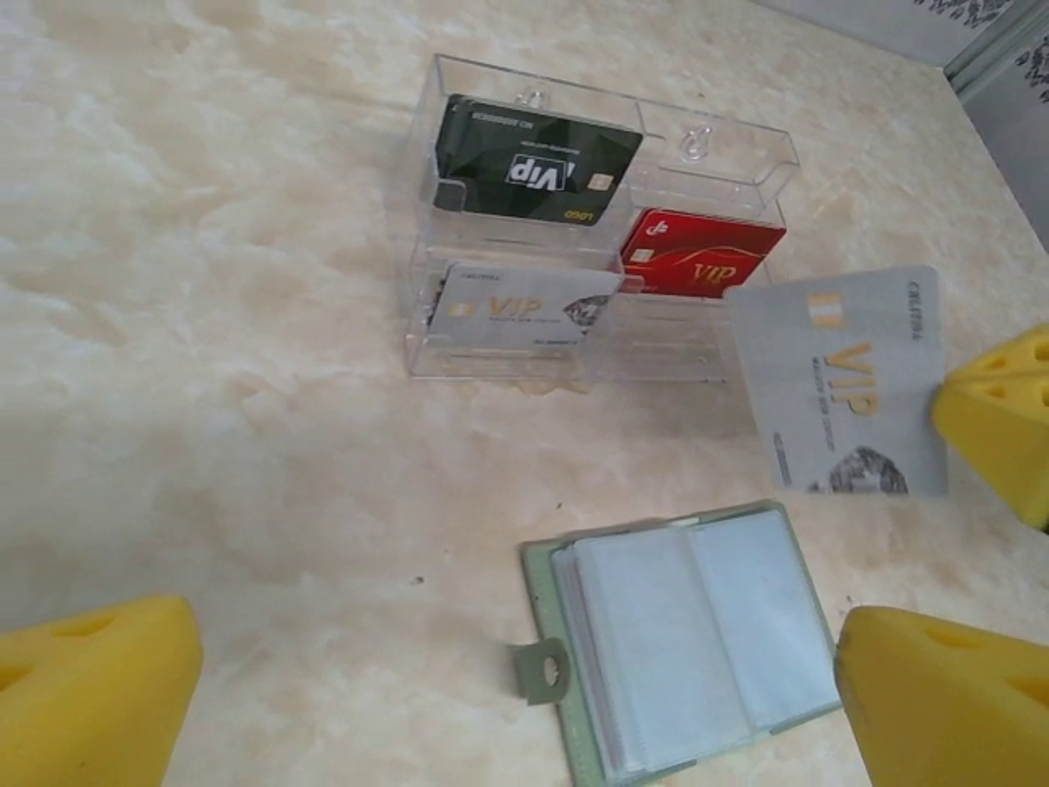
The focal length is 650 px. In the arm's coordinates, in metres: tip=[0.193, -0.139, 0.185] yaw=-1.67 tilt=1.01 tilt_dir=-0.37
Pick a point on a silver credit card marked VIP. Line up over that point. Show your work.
Silver credit card marked VIP: pixel (843, 351)
Spot straight below the gripper: (329, 698)
Error right in the picture ≈ 0.106 m
Error up in the picture ≈ 0.085 m
Picture right, in the arm's axes = (cos(yaw), sin(yaw)) = (cos(-1.67), sin(-1.67)) = (-0.099, -0.995)
Picture up, in the arm's axes = (-sin(yaw), cos(yaw)) = (0.995, -0.099)
Move = error right · picture right + error up · picture up = 0.106 · (-0.099, -0.995) + 0.085 · (0.995, -0.099) = (0.074, -0.114) m
New position = tip + move = (0.193, -0.139) + (0.074, -0.114) = (0.267, -0.253) m
Length of the move = √(0.074² + (-0.114)²) = 0.136 m
Lined up before moving (within 0.02 m)? 0.136 ≥ 0.02, so no
